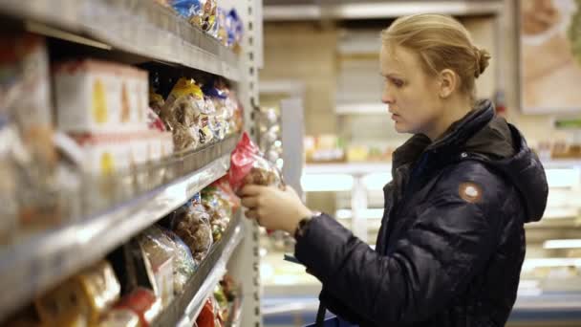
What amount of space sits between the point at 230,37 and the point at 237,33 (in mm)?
148

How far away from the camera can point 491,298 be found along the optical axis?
5.23ft

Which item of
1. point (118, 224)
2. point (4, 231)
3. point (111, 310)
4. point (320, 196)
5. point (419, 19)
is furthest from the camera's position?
point (320, 196)

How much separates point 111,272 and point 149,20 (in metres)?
0.39

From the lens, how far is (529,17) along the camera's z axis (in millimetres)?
6500

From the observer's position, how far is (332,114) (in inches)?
273

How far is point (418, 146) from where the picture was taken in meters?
1.88

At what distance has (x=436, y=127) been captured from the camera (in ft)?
5.40

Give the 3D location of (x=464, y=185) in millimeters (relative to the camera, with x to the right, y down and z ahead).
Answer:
(371, 48, 1501)

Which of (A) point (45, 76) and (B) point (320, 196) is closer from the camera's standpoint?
(A) point (45, 76)

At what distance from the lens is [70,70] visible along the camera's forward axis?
878 millimetres

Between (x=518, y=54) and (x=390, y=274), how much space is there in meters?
5.69

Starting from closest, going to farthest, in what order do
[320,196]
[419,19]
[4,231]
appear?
1. [4,231]
2. [419,19]
3. [320,196]

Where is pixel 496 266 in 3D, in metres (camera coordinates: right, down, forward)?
(0.46, 0.23, 1.57)

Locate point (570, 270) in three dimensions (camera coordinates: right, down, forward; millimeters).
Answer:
(1706, 648, 4293)

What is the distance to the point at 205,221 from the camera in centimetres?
183

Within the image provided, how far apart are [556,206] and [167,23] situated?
375 cm

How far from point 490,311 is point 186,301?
2.23 feet

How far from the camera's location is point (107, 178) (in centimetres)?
80

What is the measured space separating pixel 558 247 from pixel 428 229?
3.29 metres

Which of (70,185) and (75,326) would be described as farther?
(75,326)

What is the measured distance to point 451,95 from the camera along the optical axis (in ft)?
5.32

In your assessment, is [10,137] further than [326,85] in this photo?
No
